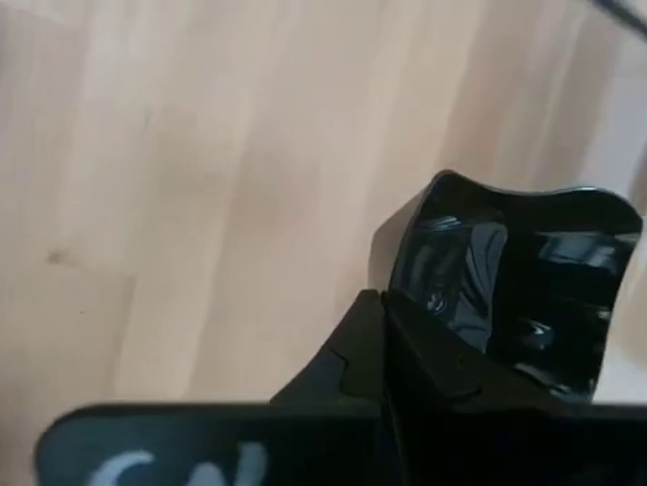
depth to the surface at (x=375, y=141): 32.1 cm
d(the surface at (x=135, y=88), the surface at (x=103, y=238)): 9.3 cm
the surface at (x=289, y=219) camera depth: 31.3 cm
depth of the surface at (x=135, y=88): 26.2 cm
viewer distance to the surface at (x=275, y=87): 28.9 cm
